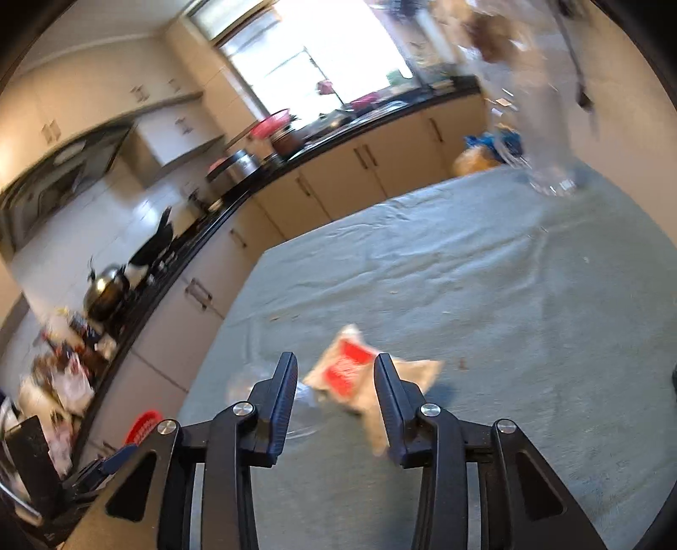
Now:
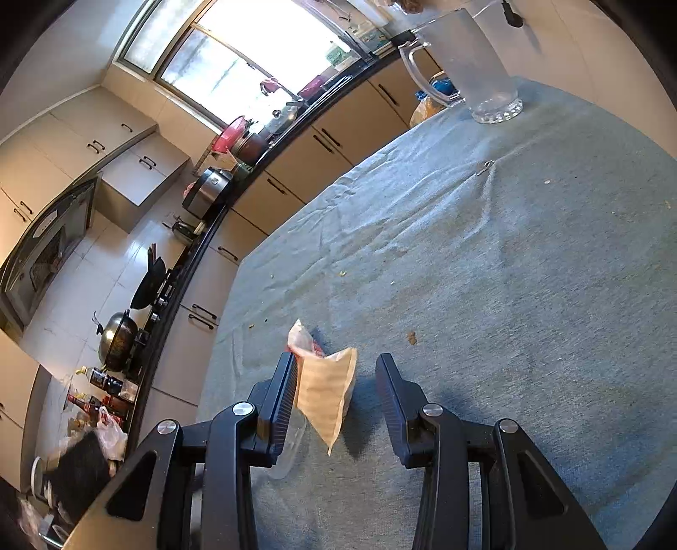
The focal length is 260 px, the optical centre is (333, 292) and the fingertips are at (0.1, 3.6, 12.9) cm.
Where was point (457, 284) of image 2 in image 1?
[504, 326]
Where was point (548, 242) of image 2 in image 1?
[580, 309]
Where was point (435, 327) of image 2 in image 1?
[483, 359]
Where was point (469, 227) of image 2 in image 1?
[518, 281]
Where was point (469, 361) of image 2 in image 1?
[509, 391]
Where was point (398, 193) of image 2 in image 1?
[453, 232]
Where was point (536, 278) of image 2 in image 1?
[567, 335]
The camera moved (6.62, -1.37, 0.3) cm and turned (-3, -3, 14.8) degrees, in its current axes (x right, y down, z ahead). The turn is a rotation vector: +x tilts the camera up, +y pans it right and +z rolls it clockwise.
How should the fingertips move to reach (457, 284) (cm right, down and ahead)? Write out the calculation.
Match in image 1: (504, 326)
Lens distortion: too large to triangulate
Depth by eye ≈ 17.3 cm
Right of the camera ≈ 9.0 cm
Down from the camera ≈ -0.6 cm
Offset = (right, down, depth) - fingertips = (9.0, -0.6, 17.3) - (0.1, 3.6, 12.9) = (8.9, -4.2, 4.4) cm
Between the fingers? no
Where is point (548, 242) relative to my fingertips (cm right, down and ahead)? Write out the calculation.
Match in image 1: (580, 309)
Lens distortion: too large to triangulate
Depth by eye ≈ 13.0 cm
Right of the camera ≈ 14.7 cm
Down from the camera ≈ -3.4 cm
Offset = (right, down, depth) - fingertips = (14.7, -3.4, 13.0) - (0.1, 3.6, 12.9) = (14.6, -7.0, 0.1) cm
Between the fingers? no
